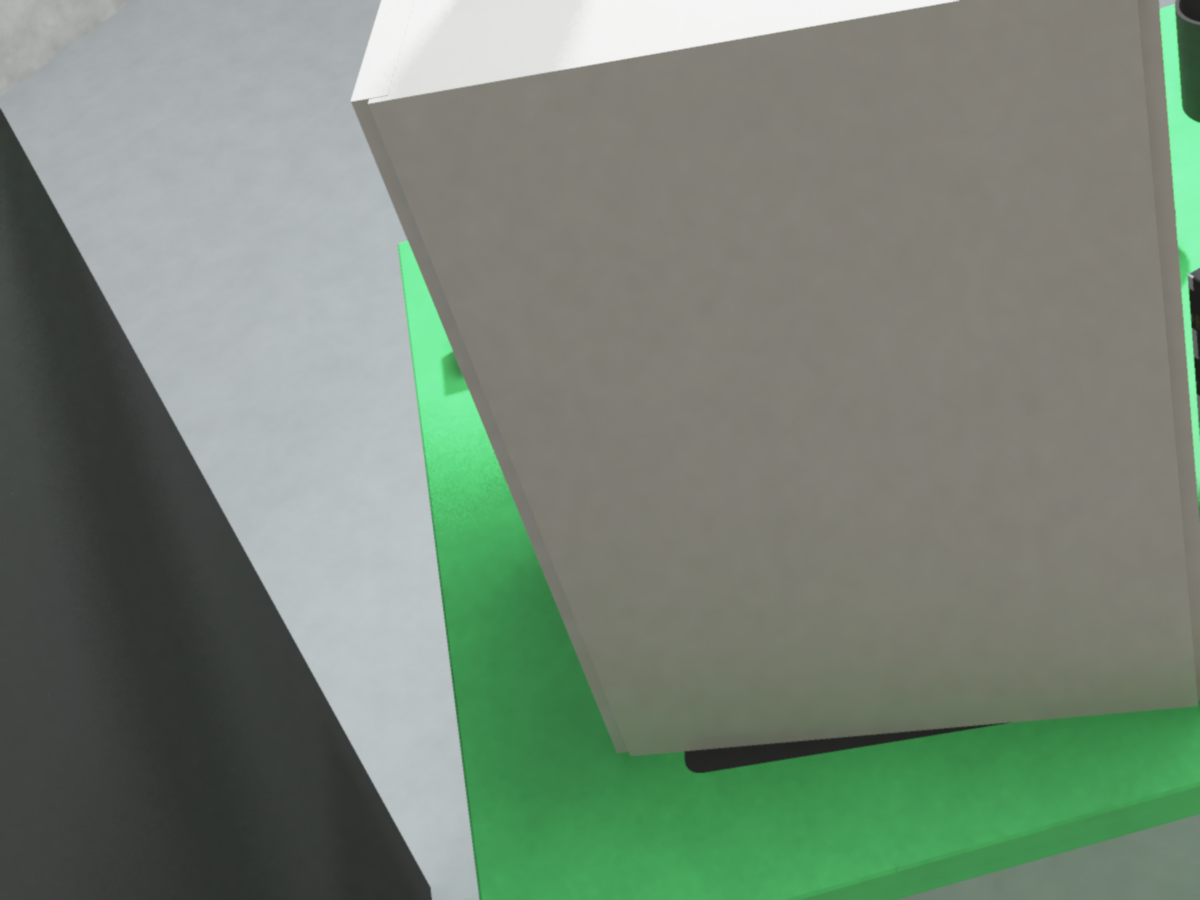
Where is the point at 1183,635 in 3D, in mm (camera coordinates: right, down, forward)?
(326, 104, 1112)

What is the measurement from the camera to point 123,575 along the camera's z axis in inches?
60.24

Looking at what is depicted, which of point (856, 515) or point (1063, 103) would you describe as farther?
point (856, 515)

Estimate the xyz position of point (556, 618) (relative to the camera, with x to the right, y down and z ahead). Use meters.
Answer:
(-0.029, 0.113, 1.335)

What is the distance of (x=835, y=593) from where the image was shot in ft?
3.65

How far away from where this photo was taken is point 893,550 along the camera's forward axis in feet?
3.56

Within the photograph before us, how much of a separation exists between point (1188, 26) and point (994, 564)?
23.31 inches

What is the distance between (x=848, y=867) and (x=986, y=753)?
0.357ft

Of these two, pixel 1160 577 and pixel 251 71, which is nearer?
pixel 1160 577

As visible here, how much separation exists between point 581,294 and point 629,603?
9.01 inches

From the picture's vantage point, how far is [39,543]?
137.0cm

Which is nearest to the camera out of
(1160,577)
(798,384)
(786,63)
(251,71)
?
(786,63)

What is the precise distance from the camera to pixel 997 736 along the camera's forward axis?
3.853 feet

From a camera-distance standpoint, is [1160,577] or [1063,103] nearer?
[1063,103]

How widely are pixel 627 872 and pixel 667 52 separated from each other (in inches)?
20.40

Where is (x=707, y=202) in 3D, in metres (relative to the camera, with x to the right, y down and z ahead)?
(0.050, -0.116, 0.930)

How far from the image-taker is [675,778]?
1.21 m

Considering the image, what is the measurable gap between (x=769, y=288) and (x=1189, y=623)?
33.3cm

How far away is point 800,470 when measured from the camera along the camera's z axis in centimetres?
104.8

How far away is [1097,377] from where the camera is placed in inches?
38.77

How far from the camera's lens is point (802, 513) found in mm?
1070

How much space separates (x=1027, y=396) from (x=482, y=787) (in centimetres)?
44.9

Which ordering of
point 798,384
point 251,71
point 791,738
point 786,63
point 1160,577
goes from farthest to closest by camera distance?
1. point 251,71
2. point 791,738
3. point 1160,577
4. point 798,384
5. point 786,63
